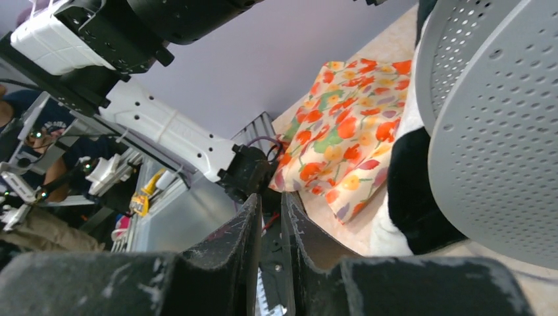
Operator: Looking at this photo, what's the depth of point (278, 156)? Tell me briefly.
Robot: Along the camera's viewing axis, point (278, 156) is 53.7 centimeters out.
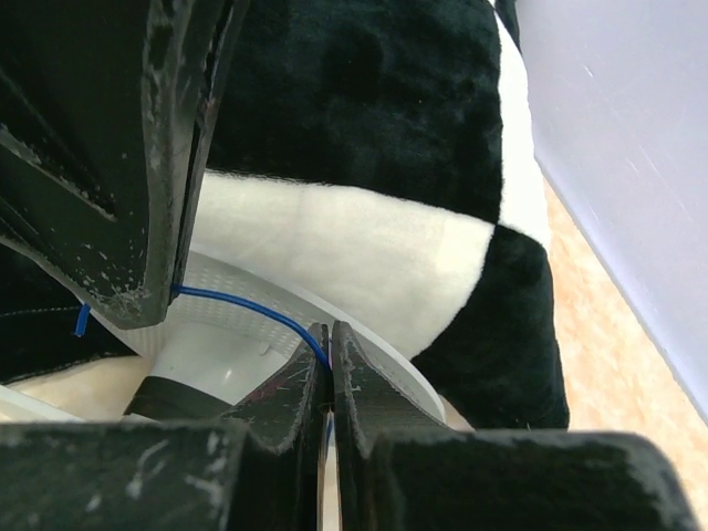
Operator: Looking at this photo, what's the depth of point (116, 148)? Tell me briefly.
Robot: Along the camera's viewing axis, point (116, 148) is 7.4 centimeters out.
